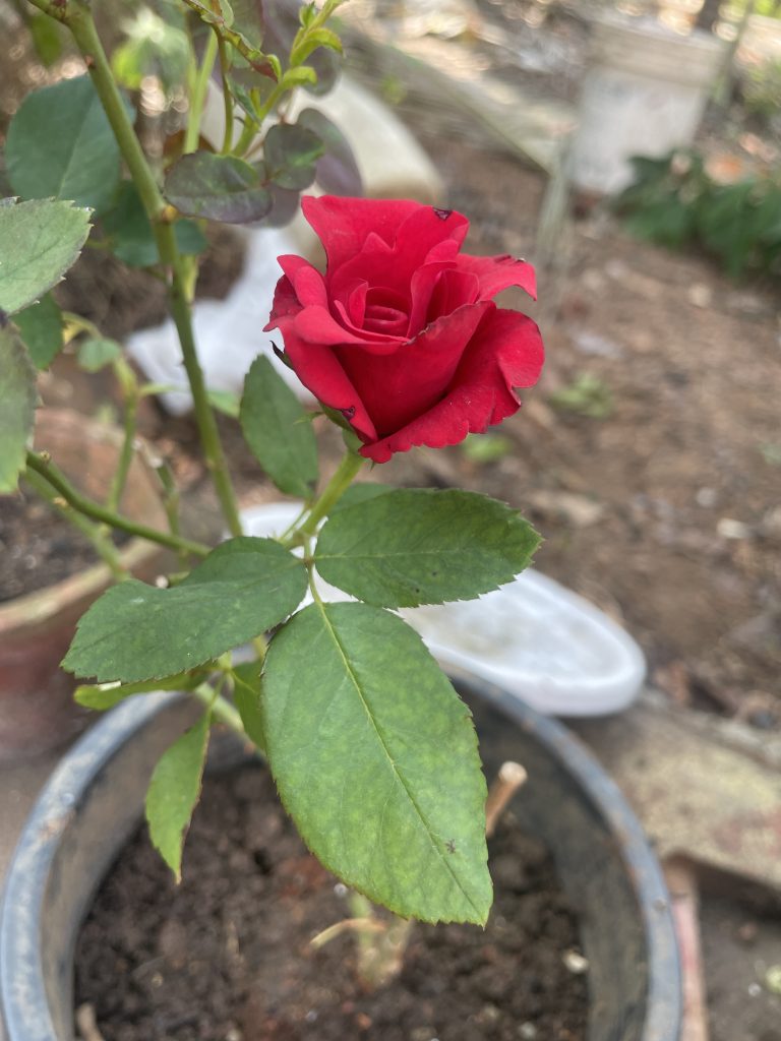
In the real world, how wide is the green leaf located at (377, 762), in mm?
48 millimeters.
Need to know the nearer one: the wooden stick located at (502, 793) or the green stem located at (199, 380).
The green stem.
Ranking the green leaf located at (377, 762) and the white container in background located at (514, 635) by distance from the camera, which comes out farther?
The white container in background.
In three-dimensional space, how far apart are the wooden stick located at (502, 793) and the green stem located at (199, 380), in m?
0.172 meters.
